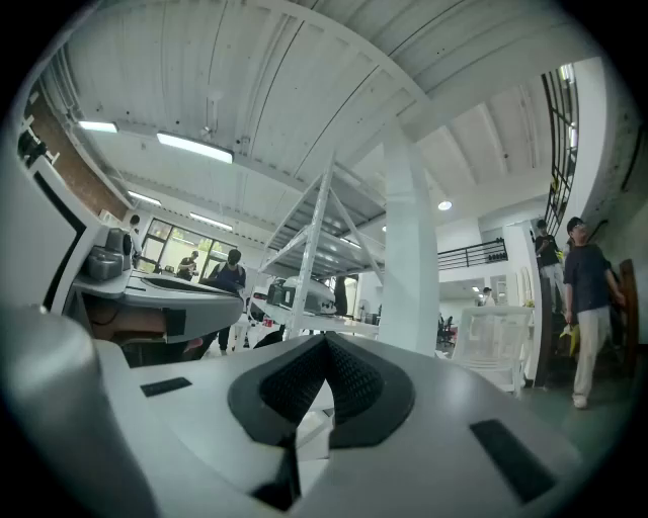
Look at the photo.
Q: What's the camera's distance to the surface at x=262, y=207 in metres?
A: 3.06
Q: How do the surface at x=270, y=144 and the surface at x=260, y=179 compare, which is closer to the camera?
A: surface at x=270, y=144
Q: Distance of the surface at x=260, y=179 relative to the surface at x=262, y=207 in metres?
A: 0.85
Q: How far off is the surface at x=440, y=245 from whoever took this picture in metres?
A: 5.00
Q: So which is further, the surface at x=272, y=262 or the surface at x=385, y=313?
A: surface at x=272, y=262
